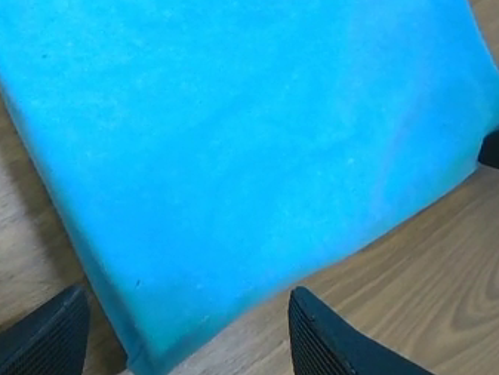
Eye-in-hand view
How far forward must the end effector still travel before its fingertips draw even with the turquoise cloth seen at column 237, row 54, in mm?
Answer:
91 mm
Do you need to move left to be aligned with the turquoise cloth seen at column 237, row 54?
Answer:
No
